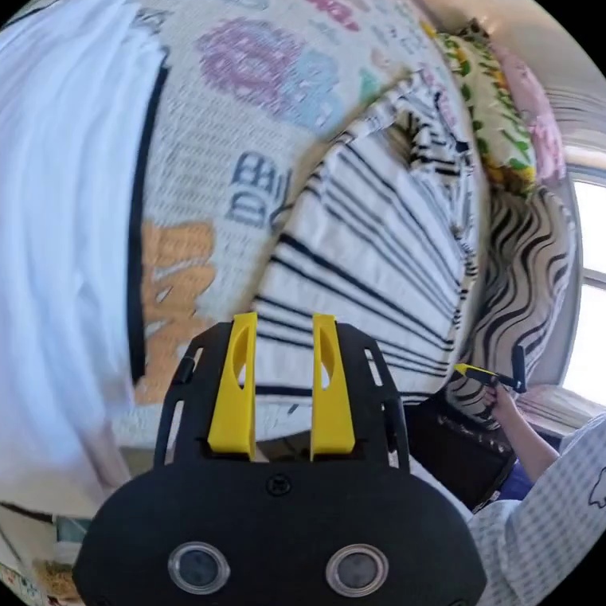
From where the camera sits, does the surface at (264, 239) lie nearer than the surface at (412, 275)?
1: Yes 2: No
1
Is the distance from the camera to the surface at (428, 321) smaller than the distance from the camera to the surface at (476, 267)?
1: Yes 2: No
1
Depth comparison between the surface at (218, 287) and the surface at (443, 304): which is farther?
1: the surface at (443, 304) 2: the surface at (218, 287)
1
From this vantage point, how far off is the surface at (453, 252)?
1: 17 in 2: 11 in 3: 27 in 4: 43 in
1
